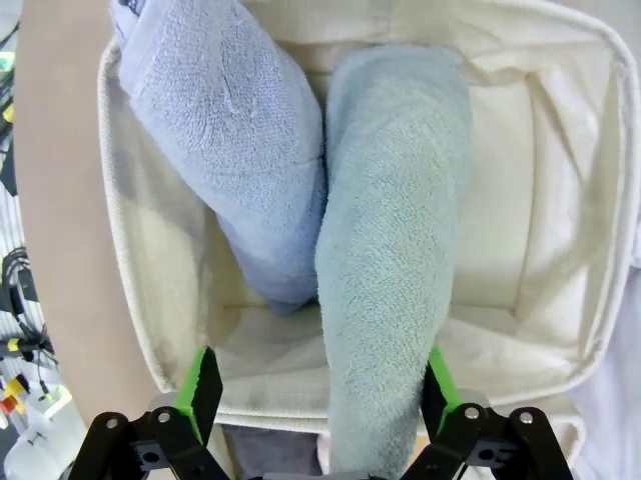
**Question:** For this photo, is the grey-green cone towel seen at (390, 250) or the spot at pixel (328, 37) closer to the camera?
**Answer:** Looking at the grey-green cone towel seen at (390, 250) and the spot at pixel (328, 37), the camera sits closer to the grey-green cone towel seen at (390, 250).

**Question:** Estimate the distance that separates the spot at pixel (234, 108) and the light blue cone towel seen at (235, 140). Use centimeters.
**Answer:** The spot at pixel (234, 108) and the light blue cone towel seen at (235, 140) are 1.4 centimetres apart.

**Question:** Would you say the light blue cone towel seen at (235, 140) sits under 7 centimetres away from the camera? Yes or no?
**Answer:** No.

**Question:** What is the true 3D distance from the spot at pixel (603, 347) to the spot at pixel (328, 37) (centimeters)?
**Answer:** The spot at pixel (603, 347) and the spot at pixel (328, 37) sit about 25.3 centimetres from each other.

